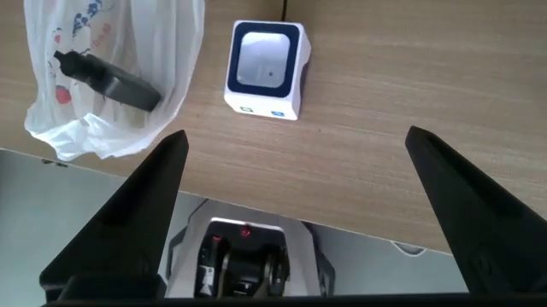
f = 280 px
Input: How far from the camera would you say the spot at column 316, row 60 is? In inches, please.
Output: about 15.5 in
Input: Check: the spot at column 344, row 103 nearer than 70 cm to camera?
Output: yep
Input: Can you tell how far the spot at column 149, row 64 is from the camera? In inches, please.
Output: about 17.8 in
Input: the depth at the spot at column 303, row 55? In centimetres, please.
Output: about 36.4 cm
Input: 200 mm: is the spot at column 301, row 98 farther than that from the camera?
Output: yep
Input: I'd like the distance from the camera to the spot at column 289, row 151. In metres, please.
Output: about 0.389 m
